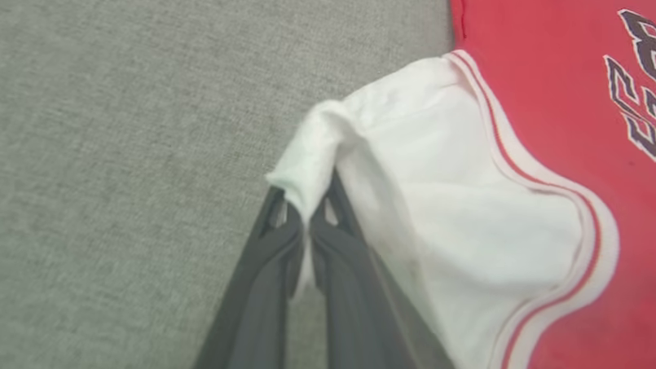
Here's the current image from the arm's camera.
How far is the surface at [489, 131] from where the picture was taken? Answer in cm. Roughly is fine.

18

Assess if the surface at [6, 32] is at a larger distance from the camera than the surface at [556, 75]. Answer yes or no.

no

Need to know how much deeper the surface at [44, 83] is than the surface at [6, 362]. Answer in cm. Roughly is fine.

3

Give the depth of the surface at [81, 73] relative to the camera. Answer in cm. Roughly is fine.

15

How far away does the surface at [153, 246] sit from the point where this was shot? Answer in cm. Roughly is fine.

13

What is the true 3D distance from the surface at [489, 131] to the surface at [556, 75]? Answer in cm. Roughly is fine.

8

